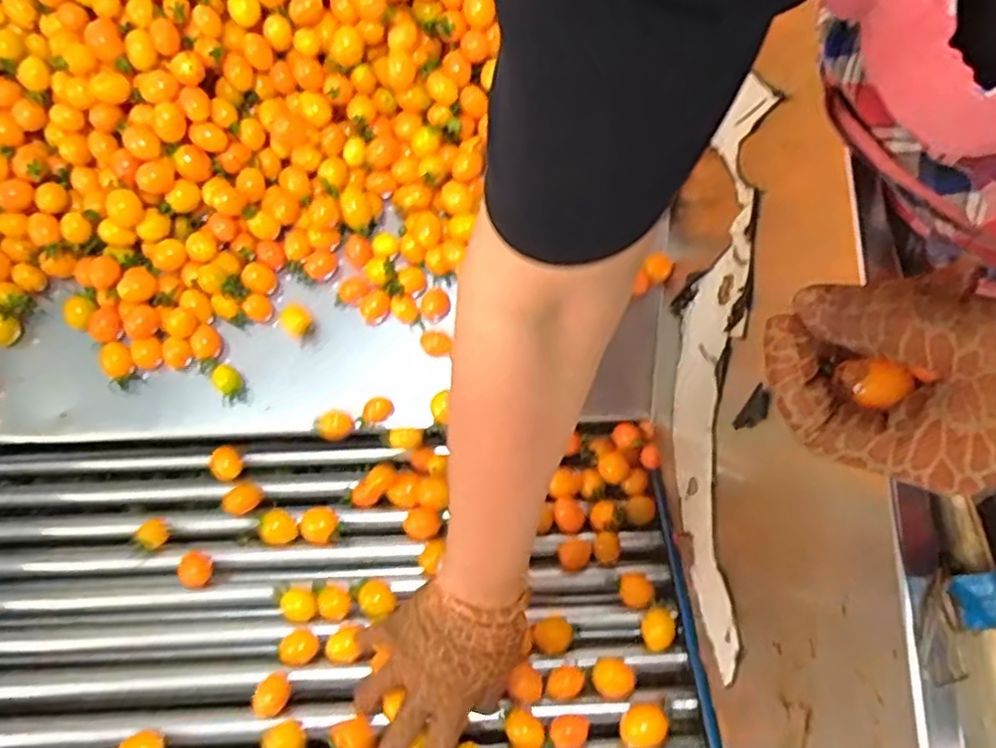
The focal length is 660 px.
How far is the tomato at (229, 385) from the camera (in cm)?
56.4
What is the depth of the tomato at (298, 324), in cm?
57.1
